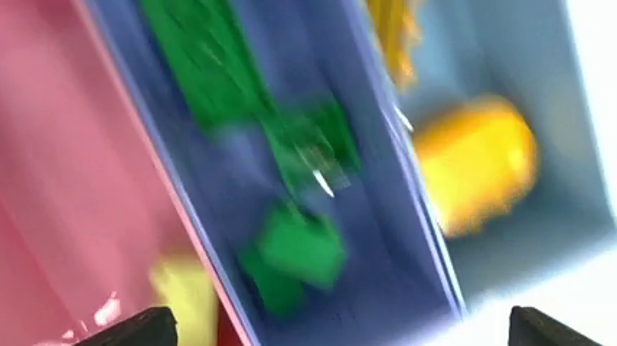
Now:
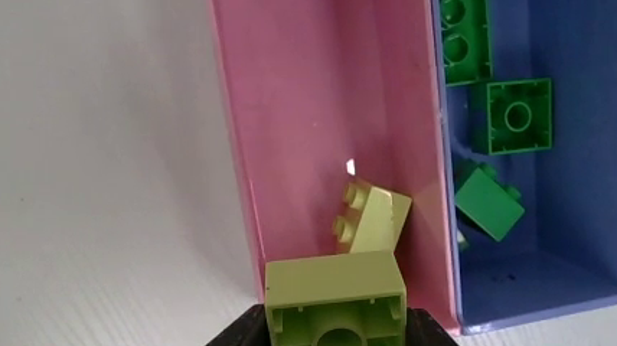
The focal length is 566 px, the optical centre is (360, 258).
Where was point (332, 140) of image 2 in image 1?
[128, 216]
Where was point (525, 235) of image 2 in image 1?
[373, 253]
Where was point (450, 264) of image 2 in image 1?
[247, 339]
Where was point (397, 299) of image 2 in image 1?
moved
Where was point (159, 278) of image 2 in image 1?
out of view
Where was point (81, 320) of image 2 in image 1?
out of view
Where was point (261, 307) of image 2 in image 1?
on the gripper
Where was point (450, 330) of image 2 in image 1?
out of view
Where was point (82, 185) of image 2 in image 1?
out of view
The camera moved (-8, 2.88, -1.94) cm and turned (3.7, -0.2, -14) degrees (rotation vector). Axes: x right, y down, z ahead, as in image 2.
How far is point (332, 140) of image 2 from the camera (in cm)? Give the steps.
Same point in image 1: (128, 216)
Lens distortion: small
Corrected for the turn = (128, 216) rotated by (-3.7, 0.2, 14) degrees = (144, 198)
Disparity in x = 144 - 332 = -188 px
Pixels from centre = 144 - 360 = -216 px
Depth = (focal length * move right - pixels from centre * move ahead) / disparity = (566 * (-8) - (-216) * (-1.94)) / (-188) = (-4528 - 419.04) / (-188) = -4947.04 / (-188) = 26.3 cm
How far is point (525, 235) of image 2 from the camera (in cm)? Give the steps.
Same point in image 1: (373, 253)
Lens distortion: small
Corrected for the turn = (373, 253) rotated by (-3.7, 0.2, 14) degrees = (371, 293)
Disparity in x = 371 - 525 = -154 px
Pixels from centre = 371 - 360 = 11 px
Depth = (focal length * move right - pixels from centre * move ahead) / disparity = (566 * (-8) - 11 * (-1.94)) / (-154) = (-4528 - (-21.34)) / (-154) = -4506.66 / (-154) = 29.3 cm
